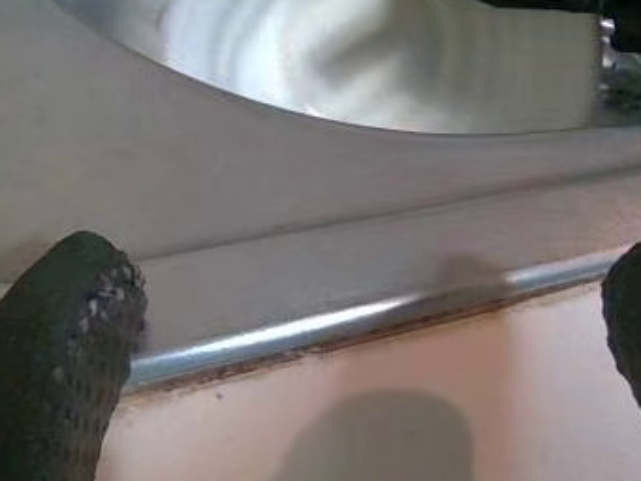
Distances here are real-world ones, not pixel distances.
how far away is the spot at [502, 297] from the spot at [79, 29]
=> approximately 0.100m
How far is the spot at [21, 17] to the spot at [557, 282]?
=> approximately 0.119m
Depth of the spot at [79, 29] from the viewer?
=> approximately 0.153m
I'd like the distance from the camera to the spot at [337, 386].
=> approximately 0.130m
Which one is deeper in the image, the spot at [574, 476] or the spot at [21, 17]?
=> the spot at [21, 17]
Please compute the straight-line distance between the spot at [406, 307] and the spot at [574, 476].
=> approximately 0.040m
